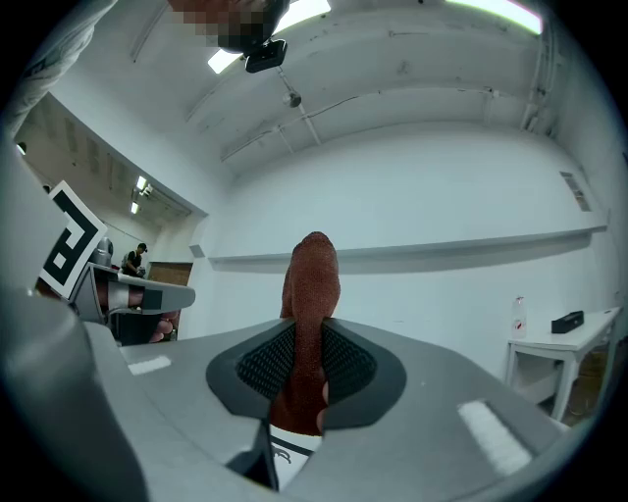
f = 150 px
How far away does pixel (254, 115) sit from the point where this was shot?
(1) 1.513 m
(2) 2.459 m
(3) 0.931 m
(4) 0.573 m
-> 1
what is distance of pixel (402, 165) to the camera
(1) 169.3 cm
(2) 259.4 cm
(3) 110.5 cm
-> 3
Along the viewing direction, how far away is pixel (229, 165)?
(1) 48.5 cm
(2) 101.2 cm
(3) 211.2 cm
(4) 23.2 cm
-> 3
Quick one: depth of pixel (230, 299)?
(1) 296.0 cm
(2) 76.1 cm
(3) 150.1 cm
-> 3
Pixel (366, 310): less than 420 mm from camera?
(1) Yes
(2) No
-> 2
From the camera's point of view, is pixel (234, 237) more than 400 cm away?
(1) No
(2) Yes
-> 1
